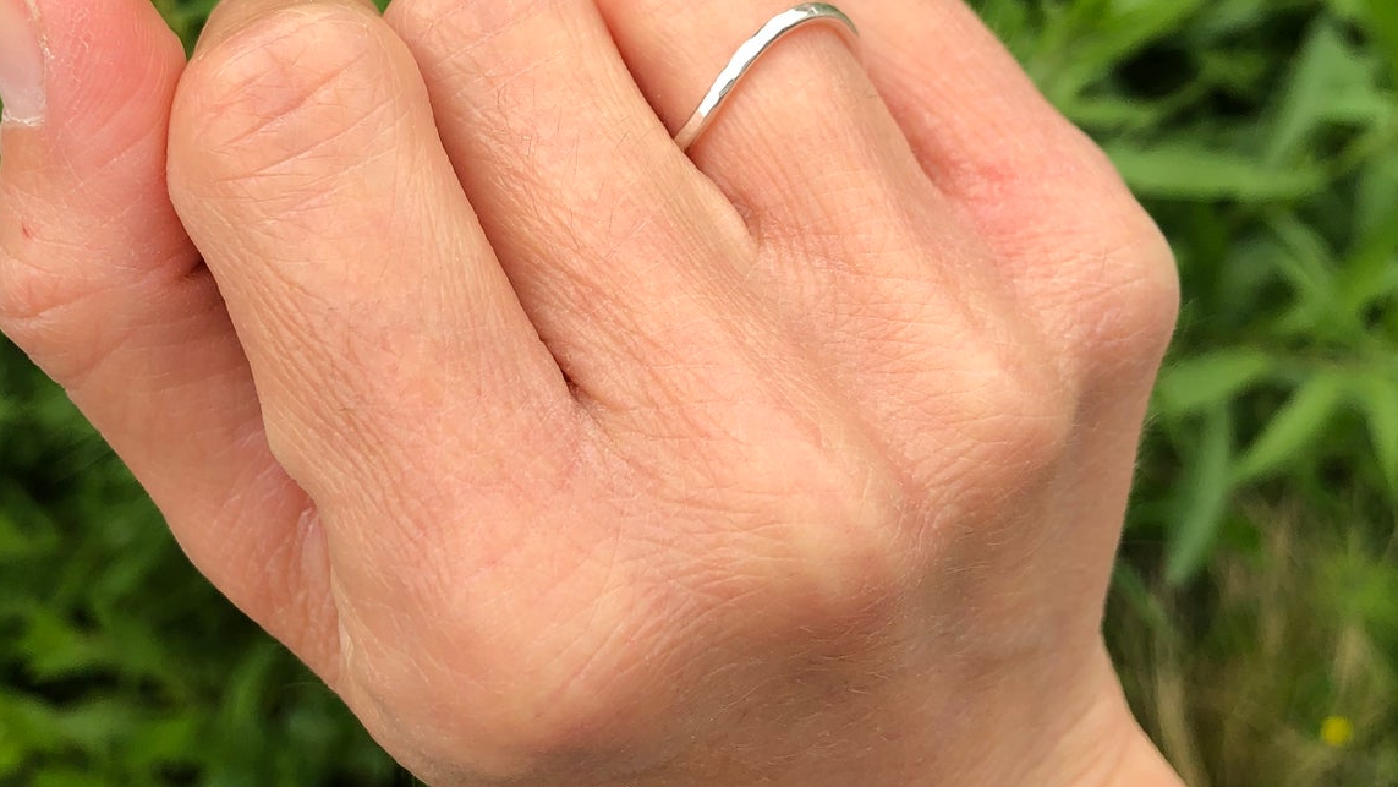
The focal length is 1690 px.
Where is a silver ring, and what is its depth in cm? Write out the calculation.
Position in the image: (752, 56)
Edge pixels: (675, 137), (818, 3)
Span in the image = √((818 − 675)² + (137 − 3)²) = 196 px
Physical span ≈ 1.8 cm
Depth = focal length × physical span ÷ span in the image = 1690 × 1.8 ÷ 196 = 15.5 cm
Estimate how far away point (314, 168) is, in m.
0.14
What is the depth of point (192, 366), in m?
0.16
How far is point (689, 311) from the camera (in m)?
0.14
